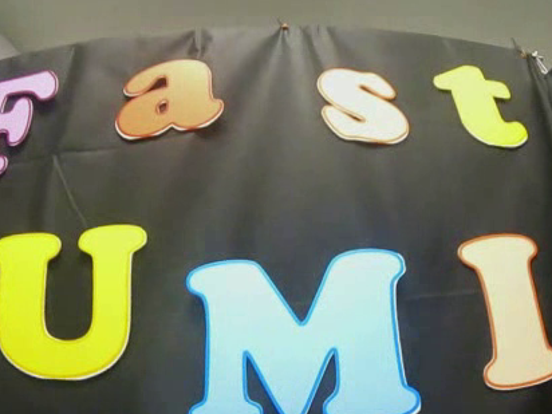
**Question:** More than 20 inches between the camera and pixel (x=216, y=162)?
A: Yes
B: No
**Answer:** A

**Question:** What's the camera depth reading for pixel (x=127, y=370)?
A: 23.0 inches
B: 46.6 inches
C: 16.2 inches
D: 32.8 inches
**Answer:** A

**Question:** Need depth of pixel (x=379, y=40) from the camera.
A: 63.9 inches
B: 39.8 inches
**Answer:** B

